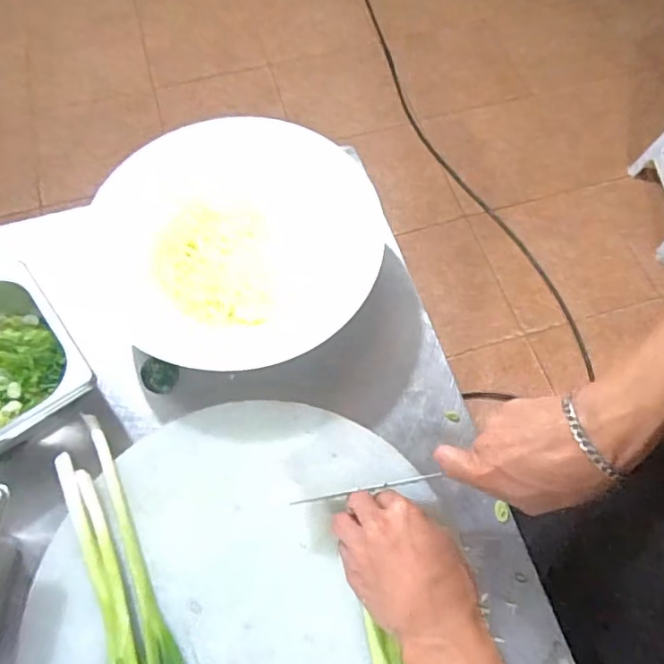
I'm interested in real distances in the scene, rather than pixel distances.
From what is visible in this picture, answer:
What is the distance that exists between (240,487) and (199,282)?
21.8cm

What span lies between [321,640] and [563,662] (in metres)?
0.20

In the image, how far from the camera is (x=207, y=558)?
48.1 cm

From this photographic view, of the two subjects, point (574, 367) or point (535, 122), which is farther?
point (535, 122)

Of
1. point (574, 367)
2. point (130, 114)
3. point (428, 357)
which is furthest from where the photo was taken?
point (130, 114)

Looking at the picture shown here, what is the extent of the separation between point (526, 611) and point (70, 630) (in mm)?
388

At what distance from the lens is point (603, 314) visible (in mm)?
1521

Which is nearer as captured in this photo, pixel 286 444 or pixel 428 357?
pixel 286 444

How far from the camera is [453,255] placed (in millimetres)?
1590

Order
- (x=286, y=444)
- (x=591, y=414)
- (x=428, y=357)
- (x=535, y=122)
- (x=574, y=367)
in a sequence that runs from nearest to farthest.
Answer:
(x=591, y=414) < (x=286, y=444) < (x=428, y=357) < (x=574, y=367) < (x=535, y=122)

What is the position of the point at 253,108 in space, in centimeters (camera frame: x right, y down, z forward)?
(-26.9, -76.8, 194.0)

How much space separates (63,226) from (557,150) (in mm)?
1578

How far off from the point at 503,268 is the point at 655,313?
1.397 ft

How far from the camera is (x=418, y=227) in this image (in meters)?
1.65

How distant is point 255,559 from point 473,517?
198mm

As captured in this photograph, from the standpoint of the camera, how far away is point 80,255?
620 mm

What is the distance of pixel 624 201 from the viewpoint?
166.9 cm

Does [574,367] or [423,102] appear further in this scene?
[423,102]

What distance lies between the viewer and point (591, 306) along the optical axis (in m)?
1.52

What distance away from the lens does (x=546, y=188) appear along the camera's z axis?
169.1cm

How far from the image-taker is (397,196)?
1688mm

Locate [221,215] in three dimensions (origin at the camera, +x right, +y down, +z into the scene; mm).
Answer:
(-122, -129, 622)

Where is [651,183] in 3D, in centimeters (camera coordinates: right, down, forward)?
(95.4, -44.2, 168.2)
